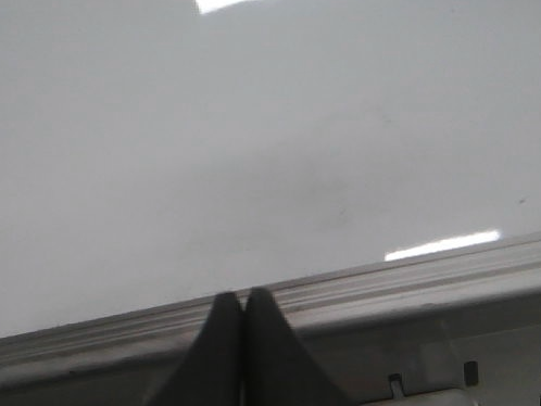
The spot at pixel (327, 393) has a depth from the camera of 76 mm.
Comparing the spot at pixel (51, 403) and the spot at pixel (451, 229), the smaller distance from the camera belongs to the spot at pixel (451, 229).
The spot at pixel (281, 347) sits 88 mm from the camera.
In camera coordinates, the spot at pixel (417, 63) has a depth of 203 mm.
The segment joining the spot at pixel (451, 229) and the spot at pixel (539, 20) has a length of 82 mm.
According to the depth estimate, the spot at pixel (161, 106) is 216 mm from the camera.
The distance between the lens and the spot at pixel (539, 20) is 197 mm.
